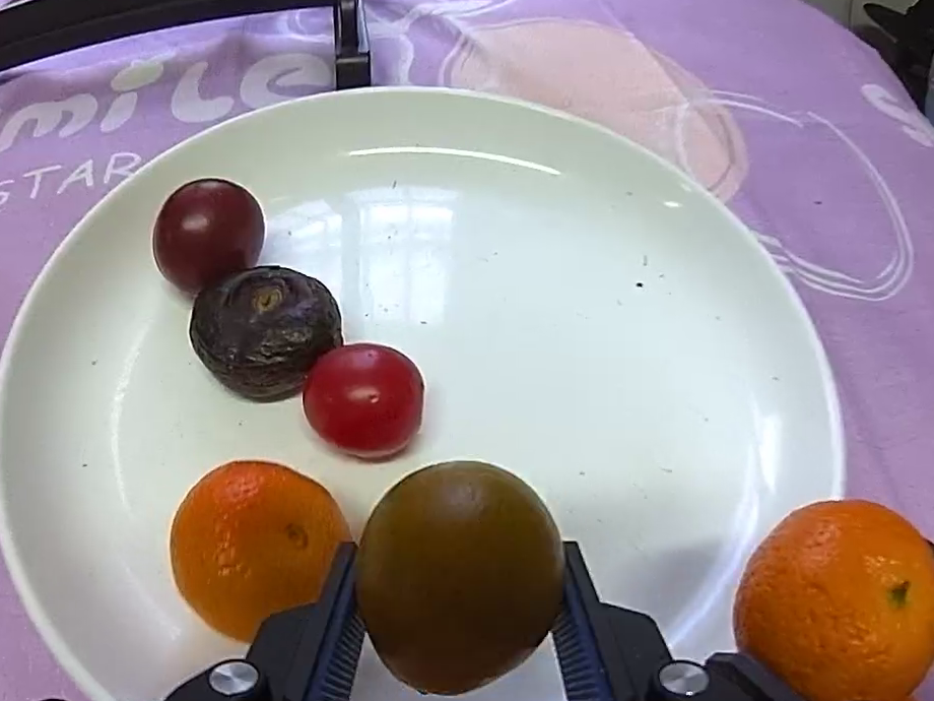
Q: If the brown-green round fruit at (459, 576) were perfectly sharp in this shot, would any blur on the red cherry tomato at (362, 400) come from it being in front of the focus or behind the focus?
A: behind the focus
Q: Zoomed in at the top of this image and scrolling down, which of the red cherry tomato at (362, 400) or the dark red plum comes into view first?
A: the dark red plum
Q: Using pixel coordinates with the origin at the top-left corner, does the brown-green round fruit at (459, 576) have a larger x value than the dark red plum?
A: yes
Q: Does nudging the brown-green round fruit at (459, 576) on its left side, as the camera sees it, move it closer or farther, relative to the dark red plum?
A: farther
